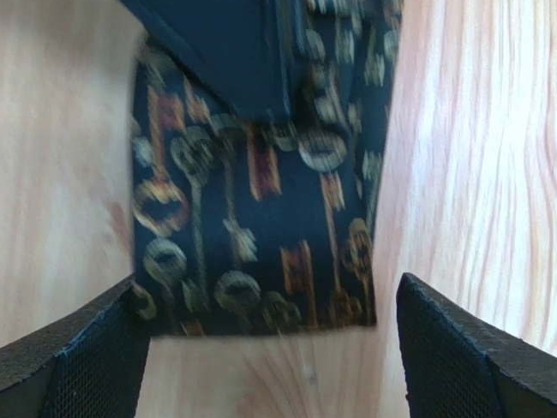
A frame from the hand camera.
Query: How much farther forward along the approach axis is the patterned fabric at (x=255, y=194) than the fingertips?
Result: around 0.013 meters
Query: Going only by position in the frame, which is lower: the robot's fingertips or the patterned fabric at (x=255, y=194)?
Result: the robot's fingertips
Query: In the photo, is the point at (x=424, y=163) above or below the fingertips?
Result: above
